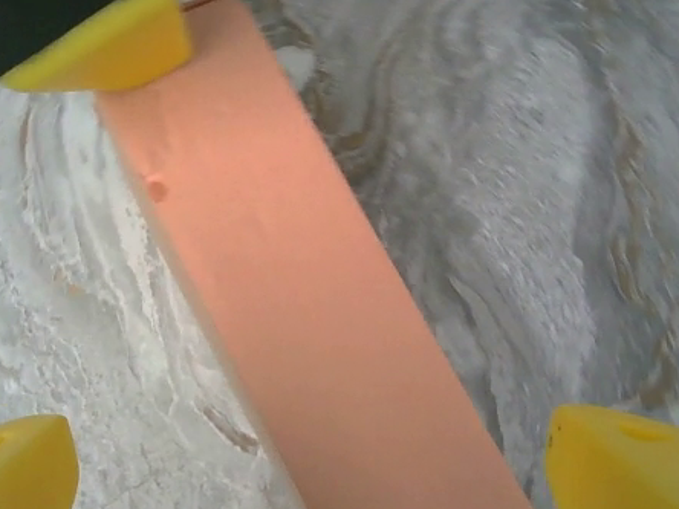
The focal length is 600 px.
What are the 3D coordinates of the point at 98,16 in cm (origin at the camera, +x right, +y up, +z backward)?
(-4.0, 3.9, -9.3)

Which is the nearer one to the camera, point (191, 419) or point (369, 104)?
point (191, 419)

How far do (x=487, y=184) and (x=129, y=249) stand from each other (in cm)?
14.8

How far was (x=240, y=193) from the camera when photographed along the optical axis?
129 millimetres

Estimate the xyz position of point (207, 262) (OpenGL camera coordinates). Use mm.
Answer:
(-28, -1, -125)

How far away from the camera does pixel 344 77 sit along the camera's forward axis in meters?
0.252

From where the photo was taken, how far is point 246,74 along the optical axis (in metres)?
0.134

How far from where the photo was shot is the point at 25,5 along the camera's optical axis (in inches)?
3.45

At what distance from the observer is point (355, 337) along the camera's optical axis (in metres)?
0.128

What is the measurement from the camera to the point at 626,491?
77 mm

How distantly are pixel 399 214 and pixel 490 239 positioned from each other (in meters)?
0.039

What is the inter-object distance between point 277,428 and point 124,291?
0.119m

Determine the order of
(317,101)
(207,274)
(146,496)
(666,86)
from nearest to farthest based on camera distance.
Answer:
1. (207,274)
2. (146,496)
3. (317,101)
4. (666,86)

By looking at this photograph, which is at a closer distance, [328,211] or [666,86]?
[328,211]

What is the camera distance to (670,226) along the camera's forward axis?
0.879ft

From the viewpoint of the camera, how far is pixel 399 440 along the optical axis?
0.414ft

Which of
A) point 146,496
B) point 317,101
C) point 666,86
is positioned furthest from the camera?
point 666,86

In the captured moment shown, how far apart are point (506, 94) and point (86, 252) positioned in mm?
189

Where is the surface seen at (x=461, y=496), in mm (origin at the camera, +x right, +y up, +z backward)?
(25, -49, -126)

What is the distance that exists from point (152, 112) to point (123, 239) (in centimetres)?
10.5

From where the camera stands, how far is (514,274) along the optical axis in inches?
9.83

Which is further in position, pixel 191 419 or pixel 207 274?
pixel 191 419

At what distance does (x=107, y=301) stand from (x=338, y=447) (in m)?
0.128
